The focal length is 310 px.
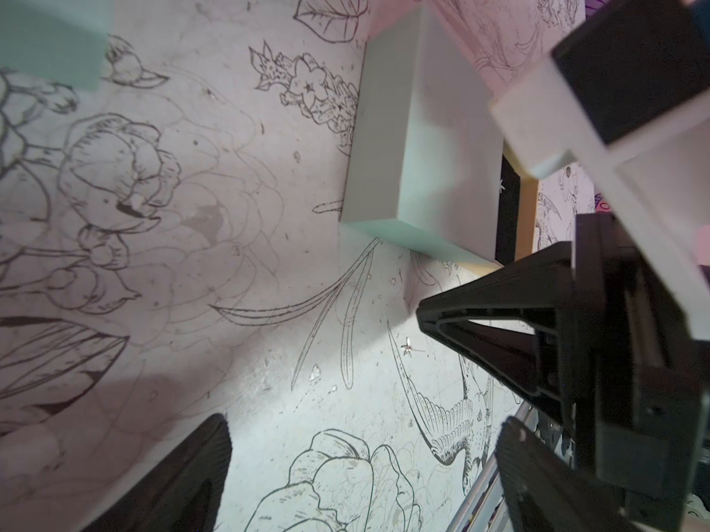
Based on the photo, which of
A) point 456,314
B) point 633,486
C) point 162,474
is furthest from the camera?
point 456,314

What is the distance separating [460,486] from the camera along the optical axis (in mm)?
233

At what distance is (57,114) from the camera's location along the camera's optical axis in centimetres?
8.5

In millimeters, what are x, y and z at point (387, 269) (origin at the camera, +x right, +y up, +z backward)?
(18, -2, -174)

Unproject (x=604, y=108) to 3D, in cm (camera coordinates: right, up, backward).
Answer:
(6.6, 3.9, -7.9)

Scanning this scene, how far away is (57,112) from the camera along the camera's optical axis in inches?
3.37

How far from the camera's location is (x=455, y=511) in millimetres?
228

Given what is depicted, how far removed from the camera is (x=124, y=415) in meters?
0.10

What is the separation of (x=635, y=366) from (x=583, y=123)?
0.07 metres

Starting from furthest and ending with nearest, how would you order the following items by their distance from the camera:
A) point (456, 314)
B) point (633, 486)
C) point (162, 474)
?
point (456, 314), point (633, 486), point (162, 474)

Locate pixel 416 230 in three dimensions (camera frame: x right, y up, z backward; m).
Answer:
(0.027, 0.015, -0.137)

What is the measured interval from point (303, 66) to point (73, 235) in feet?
0.34

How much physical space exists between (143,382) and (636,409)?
0.469 ft

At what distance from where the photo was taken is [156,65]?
0.10 metres

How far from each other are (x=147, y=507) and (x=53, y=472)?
46 mm

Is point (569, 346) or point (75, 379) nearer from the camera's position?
point (75, 379)

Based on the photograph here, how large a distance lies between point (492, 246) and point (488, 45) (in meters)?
0.18

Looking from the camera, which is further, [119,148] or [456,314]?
[456,314]

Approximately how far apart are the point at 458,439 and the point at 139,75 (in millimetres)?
262

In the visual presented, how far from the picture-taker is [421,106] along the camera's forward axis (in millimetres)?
134

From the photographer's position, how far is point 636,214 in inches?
3.30

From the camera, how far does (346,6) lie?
0.496 ft

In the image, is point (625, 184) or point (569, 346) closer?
point (625, 184)
